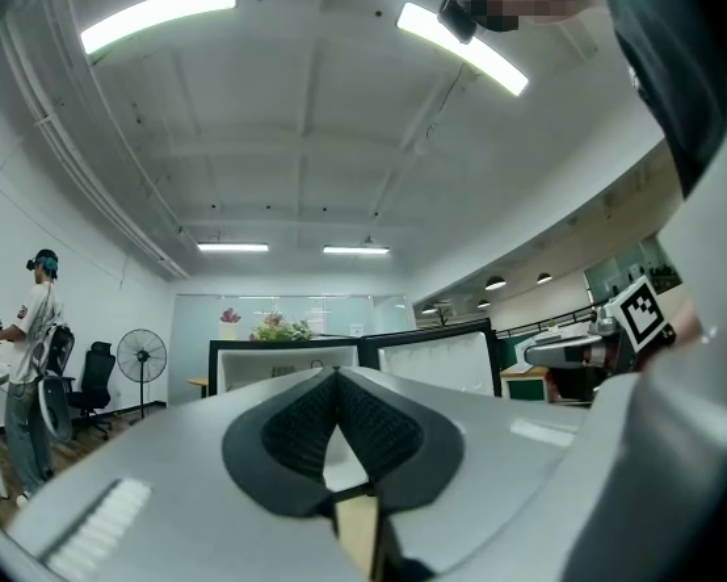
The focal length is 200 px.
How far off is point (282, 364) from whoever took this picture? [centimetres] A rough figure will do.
66 cm
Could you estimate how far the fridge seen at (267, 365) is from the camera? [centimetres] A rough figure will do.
63 cm
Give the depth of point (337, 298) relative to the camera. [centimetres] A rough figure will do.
496 cm
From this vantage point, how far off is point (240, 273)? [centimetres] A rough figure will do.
419 cm
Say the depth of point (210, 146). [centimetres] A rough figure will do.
191 cm
